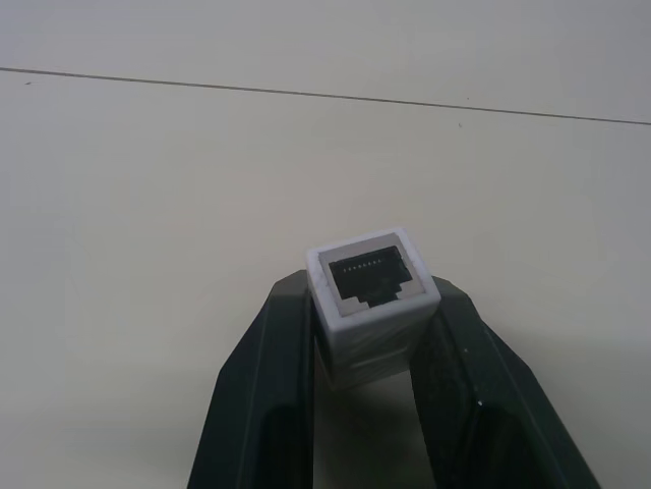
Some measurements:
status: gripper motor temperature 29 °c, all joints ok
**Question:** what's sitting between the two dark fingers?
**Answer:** a small white block with a socket in its end is between them.

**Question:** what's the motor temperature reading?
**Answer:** 29 °c

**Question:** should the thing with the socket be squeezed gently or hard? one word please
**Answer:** gently

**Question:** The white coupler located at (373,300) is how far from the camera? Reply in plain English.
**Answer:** Roughly 7.1 cm from the viewpoint.

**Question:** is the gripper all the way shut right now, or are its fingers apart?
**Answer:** the fingers are apart, so it's partly open.

